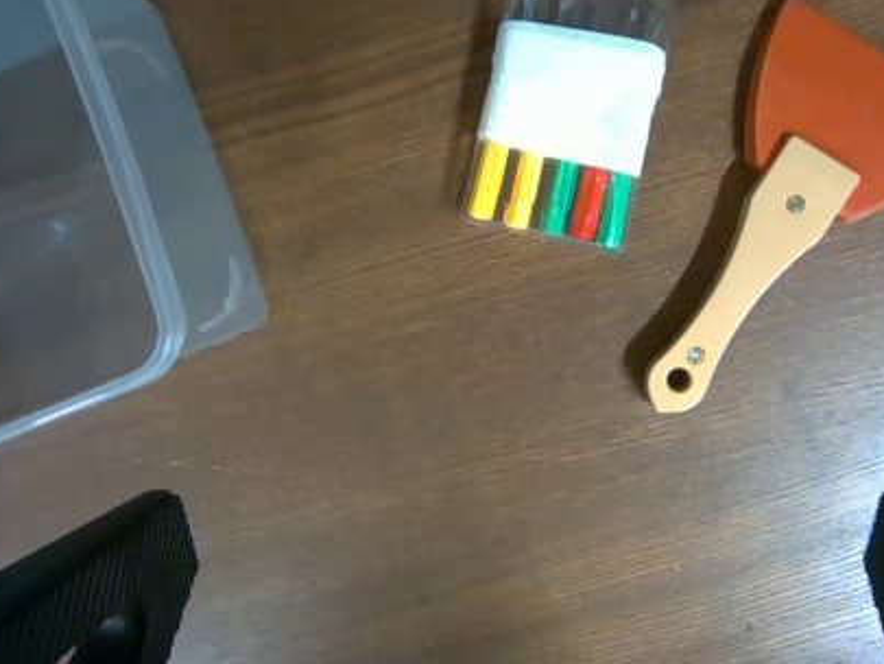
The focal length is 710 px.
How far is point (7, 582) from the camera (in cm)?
6.8
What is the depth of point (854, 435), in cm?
31.5
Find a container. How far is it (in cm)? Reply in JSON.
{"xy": [42, 267], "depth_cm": 34.4}
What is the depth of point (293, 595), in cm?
33.7
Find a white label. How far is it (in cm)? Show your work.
Position in the image: (577, 77)
Endpoints: (493, 77), (651, 111)
Apparent size = √((651 − 493)² + (111 − 77)²) = 162 px
Physical size ≈ 6.8 cm
Depth = focal length × physical size ÷ apparent size = 710 × 6.8 ÷ 162 = 29.8 cm
